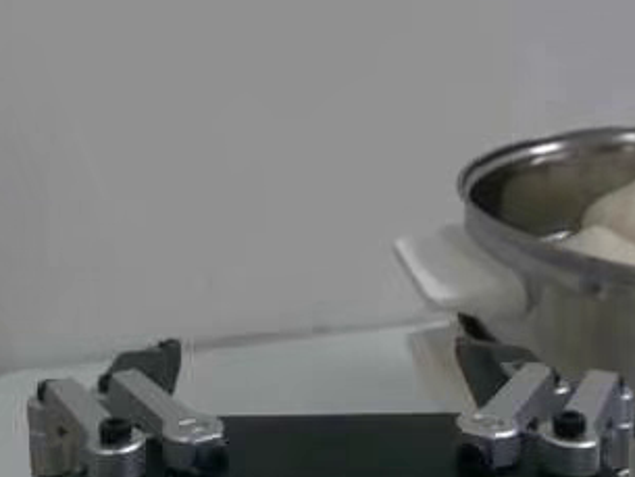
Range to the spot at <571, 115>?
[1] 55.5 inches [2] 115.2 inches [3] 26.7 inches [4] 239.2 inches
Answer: 3
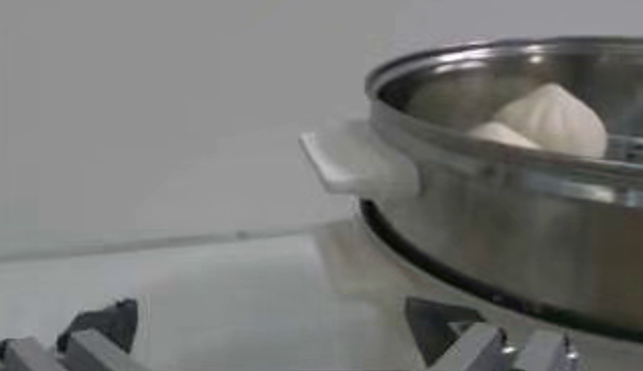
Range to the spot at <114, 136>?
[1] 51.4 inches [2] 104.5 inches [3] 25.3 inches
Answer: 3
